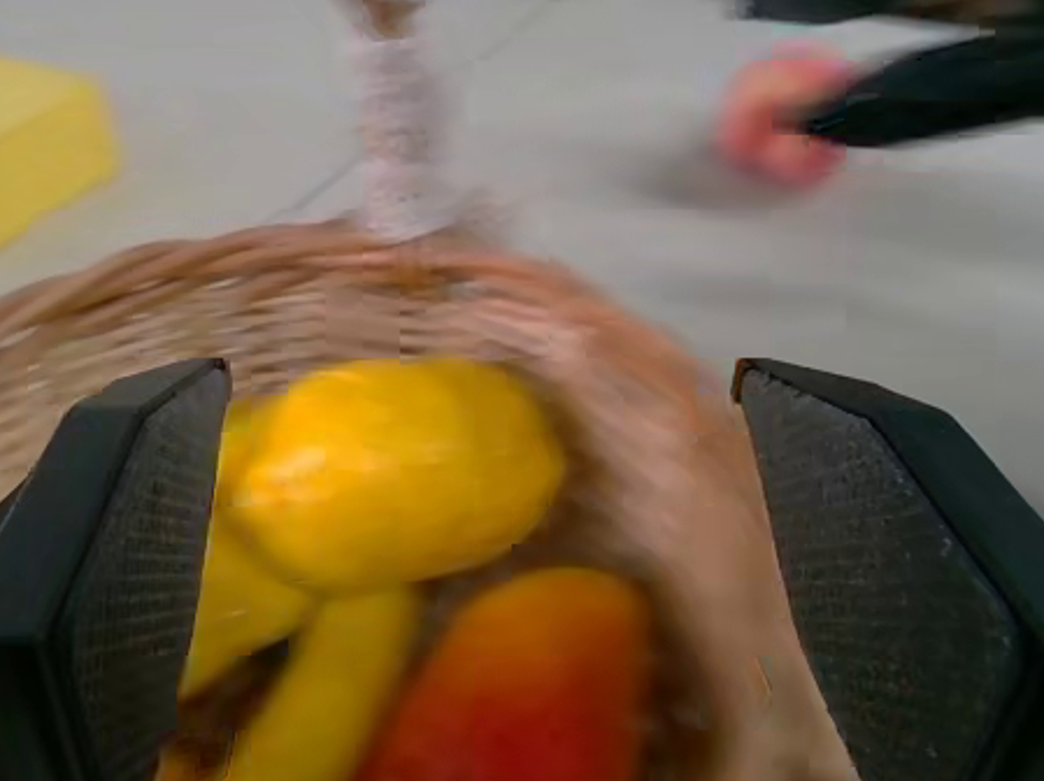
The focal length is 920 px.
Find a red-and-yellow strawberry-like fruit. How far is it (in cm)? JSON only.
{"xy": [501, 772], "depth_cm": 16.2}
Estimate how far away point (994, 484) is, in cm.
6.9
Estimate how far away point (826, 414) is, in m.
0.083
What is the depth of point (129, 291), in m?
0.228
